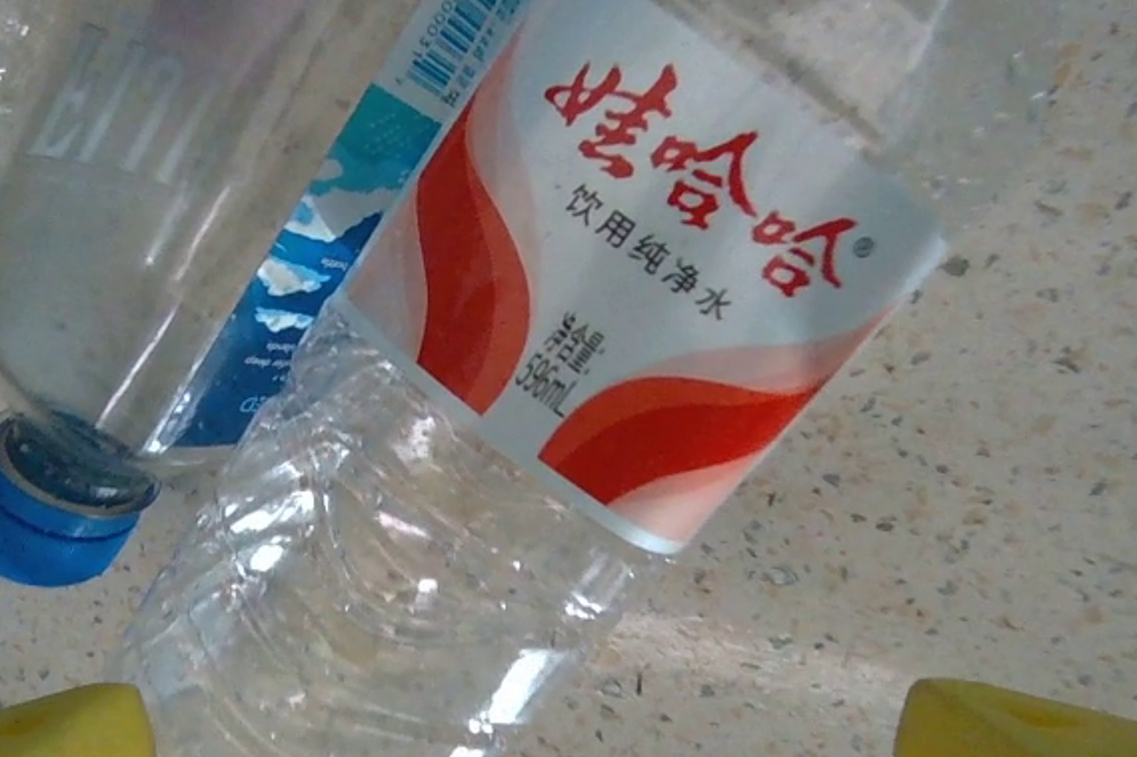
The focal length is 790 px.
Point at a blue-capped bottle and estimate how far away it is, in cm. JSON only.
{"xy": [48, 506], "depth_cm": 13.8}
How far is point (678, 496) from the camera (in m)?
0.092
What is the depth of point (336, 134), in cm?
10.3
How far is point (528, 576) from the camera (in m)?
0.099
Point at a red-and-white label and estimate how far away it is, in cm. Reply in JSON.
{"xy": [648, 286], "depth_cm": 8.3}
